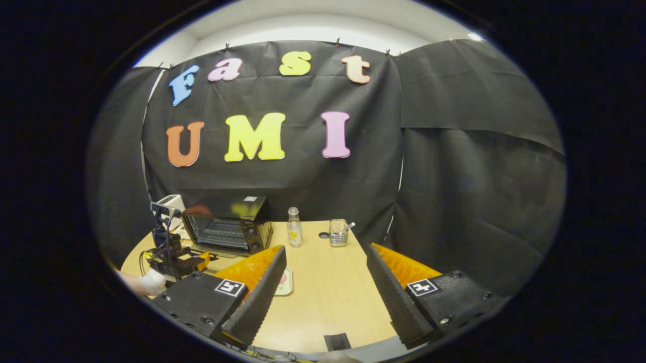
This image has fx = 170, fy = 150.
I want to know how far point (438, 104) is from the camera.
Approximately 579 mm.
In terms of depth, which comes first from the camera: point (443, 161) or point (380, 114)?
Point (443, 161).
Tell me the distance from the viewpoint to point (294, 271).
Approximately 475 mm.
How far off is point (312, 93) from whoever took this picture?
Approximately 815 mm.
How far do you reckon point (438, 104) is from point (380, 114)?
Approximately 401 mm.
Give me the direct distance from point (312, 93) to point (380, 214).
Approximately 992 mm.
Is the camera closer to point (380, 214) than to point (454, 165)?
No.
